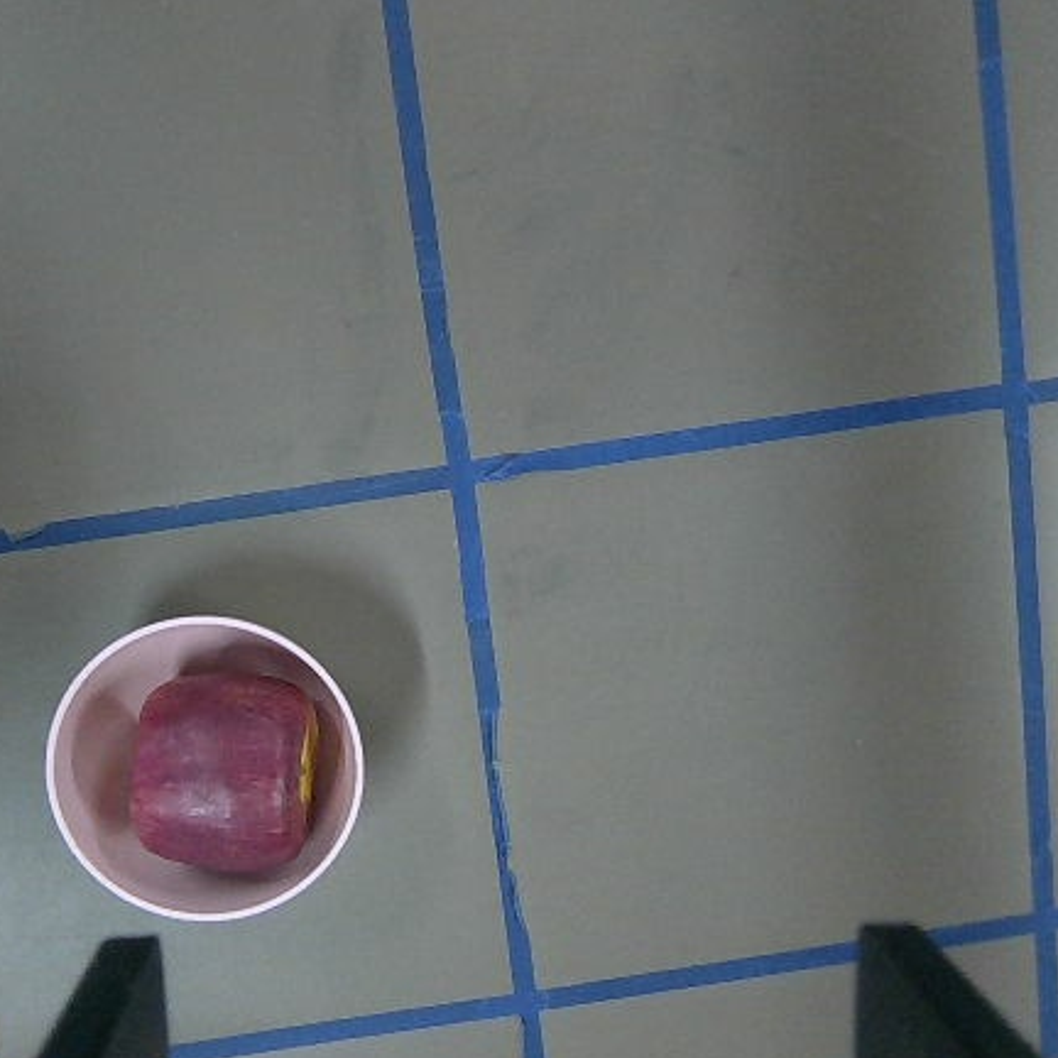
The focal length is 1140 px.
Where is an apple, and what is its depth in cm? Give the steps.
Location: (226, 740)
Edges: (211, 870), (233, 673)
Size in the image = √((233 - 211)² + (870 - 673)²) = 198 px
Real size ≈ 7.4 cm
Distance from the camera = focal length · real size / size in the image = 1140 · 7.4 / 198 = 42.6 cm
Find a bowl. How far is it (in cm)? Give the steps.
Location: (96, 716)
Edges: (47, 769), (361, 769)
Size in the image = 361 - 47 = 314 px
Real size ≈ 11.9 cm
Distance from the camera = focal length · real size / size in the image = 1140 · 11.9 / 314 = 43.2 cm
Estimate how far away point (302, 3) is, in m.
0.45
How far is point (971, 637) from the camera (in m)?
0.49
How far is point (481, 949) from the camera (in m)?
0.50
